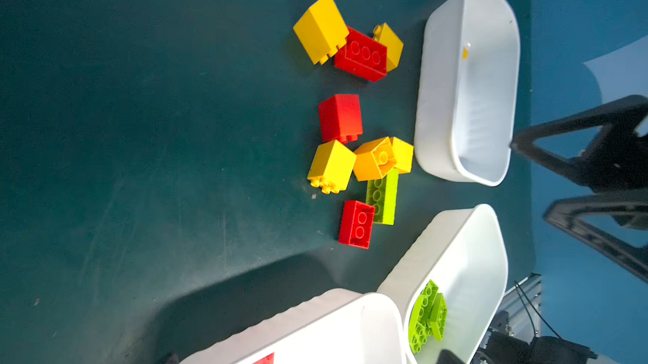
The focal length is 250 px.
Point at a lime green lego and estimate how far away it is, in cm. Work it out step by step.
Location: (380, 188)
Edge pixels: (366, 194), (396, 197)
Span in pixels = √((396 − 366)² + (197 − 194)²) = 30 px
Actual span ≈ 3.6 cm
Depth = focal length × actual span ÷ span in pixels = 250 × 3.6 ÷ 30 = 30.0 cm
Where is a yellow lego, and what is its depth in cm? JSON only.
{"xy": [320, 28], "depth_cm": 24.1}
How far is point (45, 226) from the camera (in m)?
0.170
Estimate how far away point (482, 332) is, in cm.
37.1
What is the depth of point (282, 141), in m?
0.257
